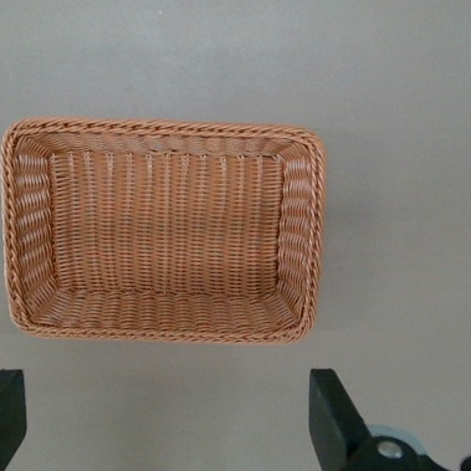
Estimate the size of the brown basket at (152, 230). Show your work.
Physical span ≈ 33.8 cm
Edge pixels: (4, 225), (321, 236)
Apparent span = √((321 − 4)² + (236 − 225)²) = 317 px
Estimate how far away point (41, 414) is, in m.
0.609
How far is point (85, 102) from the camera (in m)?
0.548
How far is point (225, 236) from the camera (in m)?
0.578
